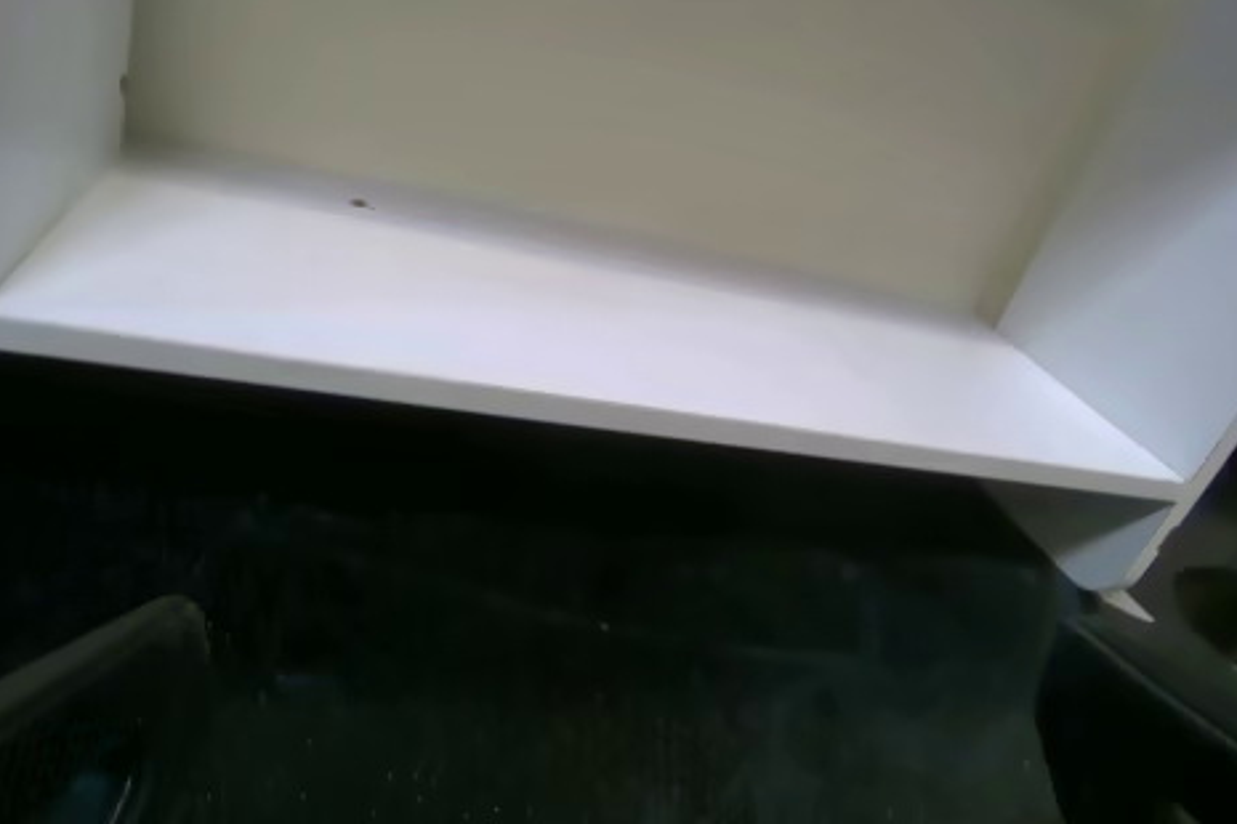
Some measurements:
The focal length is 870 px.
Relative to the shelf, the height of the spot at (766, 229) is 2.3 cm.
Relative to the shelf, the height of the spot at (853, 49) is 13.8 cm.
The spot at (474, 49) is 8.1 cm above the shelf.
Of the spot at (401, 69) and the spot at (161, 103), the spot at (401, 69) is higher.
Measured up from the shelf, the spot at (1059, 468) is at 0.0 cm.
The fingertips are 9.1 cm off the shelf.
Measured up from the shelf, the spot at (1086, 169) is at 11.4 cm.
